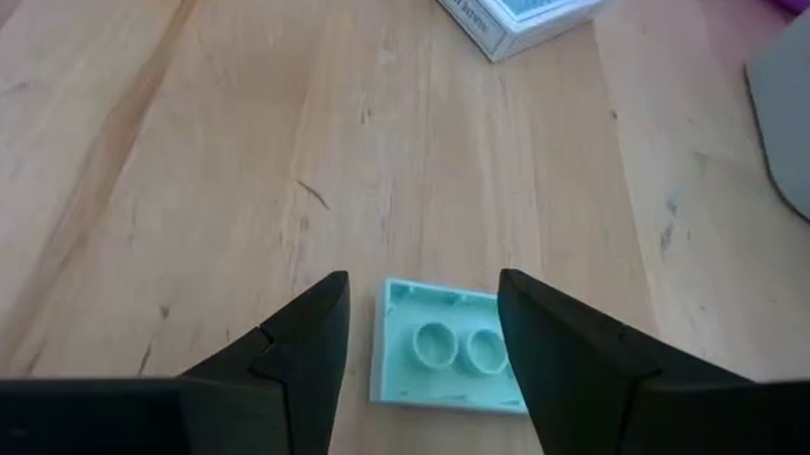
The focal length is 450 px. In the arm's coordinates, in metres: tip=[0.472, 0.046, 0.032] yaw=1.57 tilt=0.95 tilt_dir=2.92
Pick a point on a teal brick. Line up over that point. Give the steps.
Teal brick: pixel (445, 353)
Where the gripper would land: (396, 313)
Error right in the image: about 0.014 m
Error up in the image: about -0.011 m
Image right, in the arm's axes = (cos(yaw), sin(yaw)) = (cos(1.57), sin(1.57)) = (0.001, 1.000)
Image up, in the arm's axes = (-sin(yaw), cos(yaw)) = (-1.000, 0.001)
Move = error right * image right + error up * image up = 0.014 * (0.001, 1.000) + (-0.011) * (-1.000, 0.001) = (0.011, 0.014) m
Target = tip + move = (0.472, 0.046) + (0.011, 0.014) = (0.483, 0.060) m
Distance to move = sqrt(0.011^2 + 0.014^2) = 0.018 m
Lined up before the move (within 0.02 m)? 0.018 < 0.02, so yes
